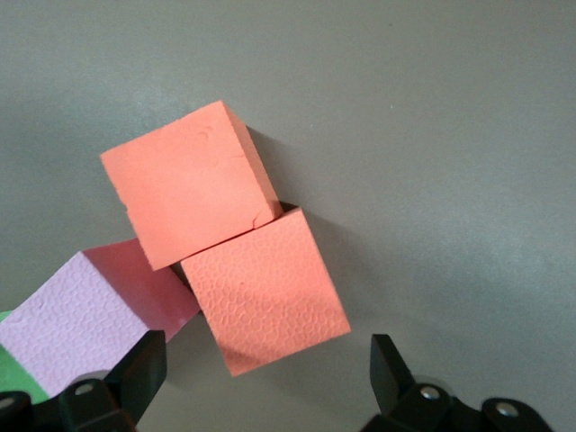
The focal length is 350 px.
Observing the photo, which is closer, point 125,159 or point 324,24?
point 125,159

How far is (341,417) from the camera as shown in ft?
0.732

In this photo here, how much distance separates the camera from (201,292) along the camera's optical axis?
159 millimetres

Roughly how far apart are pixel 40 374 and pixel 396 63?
250 millimetres

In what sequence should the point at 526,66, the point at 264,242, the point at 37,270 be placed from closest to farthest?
the point at 264,242, the point at 526,66, the point at 37,270

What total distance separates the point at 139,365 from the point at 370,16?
218 mm

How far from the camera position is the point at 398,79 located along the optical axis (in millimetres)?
208

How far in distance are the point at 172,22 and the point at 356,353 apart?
0.772 feet

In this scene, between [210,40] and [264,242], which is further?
[210,40]

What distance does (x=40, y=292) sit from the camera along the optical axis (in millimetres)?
160

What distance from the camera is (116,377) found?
0.115 m

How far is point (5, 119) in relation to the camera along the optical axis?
22.0cm

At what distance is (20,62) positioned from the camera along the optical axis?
0.217 meters

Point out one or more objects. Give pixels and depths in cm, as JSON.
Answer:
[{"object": "pink cube", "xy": [82, 324], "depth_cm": 16.0}]

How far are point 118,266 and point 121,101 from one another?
0.108 m

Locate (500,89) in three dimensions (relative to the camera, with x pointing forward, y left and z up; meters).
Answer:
(0.206, -0.125, 0.078)

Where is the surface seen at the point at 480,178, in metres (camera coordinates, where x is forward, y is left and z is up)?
(0.210, -0.115, 0.025)

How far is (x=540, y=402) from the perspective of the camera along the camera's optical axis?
217 millimetres
